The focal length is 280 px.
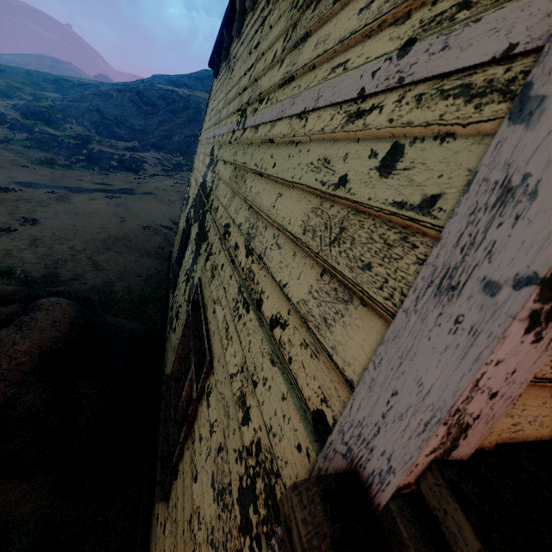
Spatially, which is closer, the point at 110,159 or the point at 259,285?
the point at 259,285

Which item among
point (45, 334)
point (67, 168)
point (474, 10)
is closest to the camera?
point (474, 10)

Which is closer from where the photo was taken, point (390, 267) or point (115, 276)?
point (390, 267)

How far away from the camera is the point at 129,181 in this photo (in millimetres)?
19266

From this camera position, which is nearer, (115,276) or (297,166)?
(297,166)

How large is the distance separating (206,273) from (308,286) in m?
2.11

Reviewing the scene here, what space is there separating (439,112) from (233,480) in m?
1.52

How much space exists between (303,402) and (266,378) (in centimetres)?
26

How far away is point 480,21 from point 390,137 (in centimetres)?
27

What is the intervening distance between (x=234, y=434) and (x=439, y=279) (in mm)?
1233

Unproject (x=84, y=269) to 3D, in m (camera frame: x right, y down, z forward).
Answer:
(-6.26, -0.21, 9.01)

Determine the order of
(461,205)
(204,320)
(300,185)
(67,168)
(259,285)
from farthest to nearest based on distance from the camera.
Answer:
(67,168), (204,320), (259,285), (300,185), (461,205)

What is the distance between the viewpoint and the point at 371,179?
31.4 inches

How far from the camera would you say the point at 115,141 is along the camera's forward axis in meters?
26.6

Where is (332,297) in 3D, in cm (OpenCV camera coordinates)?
(18, 7, 86)

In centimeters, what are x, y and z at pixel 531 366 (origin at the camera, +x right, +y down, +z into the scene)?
(45, 16, 49)

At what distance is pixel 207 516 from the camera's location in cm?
143

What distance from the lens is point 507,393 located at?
19.8 inches

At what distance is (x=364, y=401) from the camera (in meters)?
0.63

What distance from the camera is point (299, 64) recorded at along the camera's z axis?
61.2 inches

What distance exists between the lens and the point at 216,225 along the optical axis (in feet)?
9.62

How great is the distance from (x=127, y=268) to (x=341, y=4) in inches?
417

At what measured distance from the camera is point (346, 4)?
3.93ft
